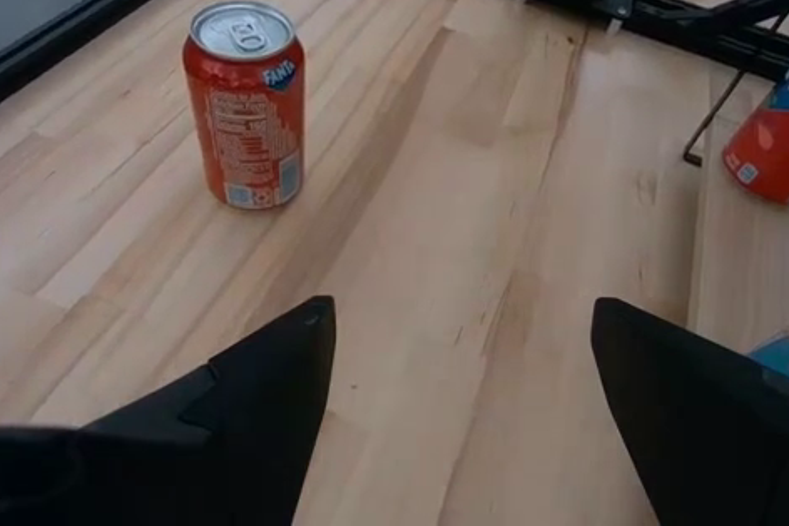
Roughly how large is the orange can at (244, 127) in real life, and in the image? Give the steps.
Real size ≈ 12.5 cm
Endpoints: (244, 0), (244, 207)
Size in the image = 207 − 0 = 207 px
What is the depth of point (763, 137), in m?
0.363
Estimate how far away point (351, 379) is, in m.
0.305
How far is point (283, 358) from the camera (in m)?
0.076
